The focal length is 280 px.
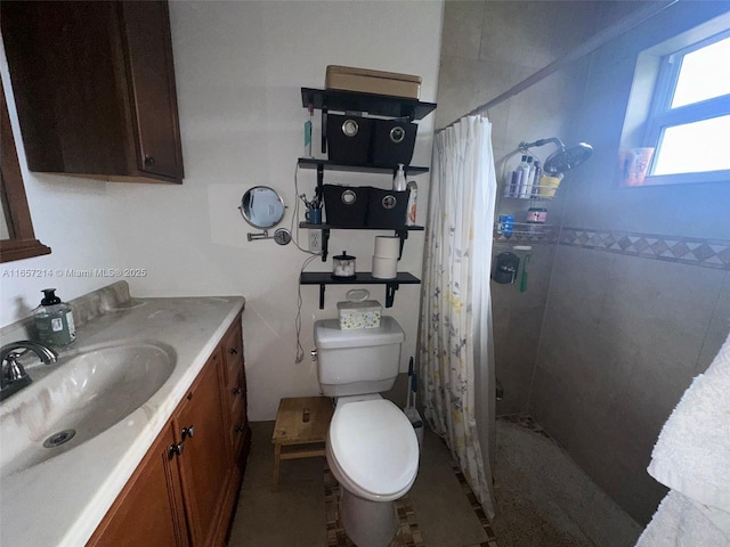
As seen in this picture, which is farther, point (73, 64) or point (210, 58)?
point (210, 58)

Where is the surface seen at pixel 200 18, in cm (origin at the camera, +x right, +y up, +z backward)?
(-73, 113, -125)

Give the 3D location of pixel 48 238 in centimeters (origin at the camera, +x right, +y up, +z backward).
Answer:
(-115, 13, -102)

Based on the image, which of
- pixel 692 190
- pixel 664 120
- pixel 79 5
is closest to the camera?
pixel 79 5

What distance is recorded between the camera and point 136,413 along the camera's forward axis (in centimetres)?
65

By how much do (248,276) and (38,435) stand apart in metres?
0.92

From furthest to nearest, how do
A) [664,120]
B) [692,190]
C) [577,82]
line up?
[577,82], [664,120], [692,190]

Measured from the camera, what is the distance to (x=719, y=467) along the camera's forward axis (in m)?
0.51

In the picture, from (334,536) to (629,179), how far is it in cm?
216

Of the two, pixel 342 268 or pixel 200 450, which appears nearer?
pixel 200 450

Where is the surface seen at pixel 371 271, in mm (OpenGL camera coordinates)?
(36, 10, -1620)

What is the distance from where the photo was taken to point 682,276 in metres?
1.16

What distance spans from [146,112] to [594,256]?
2.15 m

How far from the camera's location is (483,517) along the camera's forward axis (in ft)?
4.32

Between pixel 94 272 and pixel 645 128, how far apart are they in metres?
2.70

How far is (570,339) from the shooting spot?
167 cm

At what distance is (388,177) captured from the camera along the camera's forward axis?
4.98ft

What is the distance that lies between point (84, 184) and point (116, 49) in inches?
23.8

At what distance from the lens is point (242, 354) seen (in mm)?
1593

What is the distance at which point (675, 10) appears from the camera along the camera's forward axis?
1231mm

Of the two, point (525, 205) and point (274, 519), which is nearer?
point (274, 519)

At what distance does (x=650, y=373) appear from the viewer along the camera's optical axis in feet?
4.15

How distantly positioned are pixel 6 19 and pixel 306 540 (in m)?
2.13
